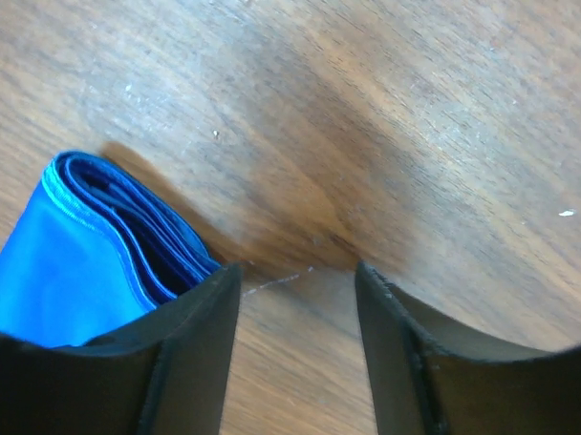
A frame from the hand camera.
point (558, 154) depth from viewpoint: 5.1 inches
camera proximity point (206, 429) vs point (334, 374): point (206, 429)
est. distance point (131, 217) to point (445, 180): 4.6 inches
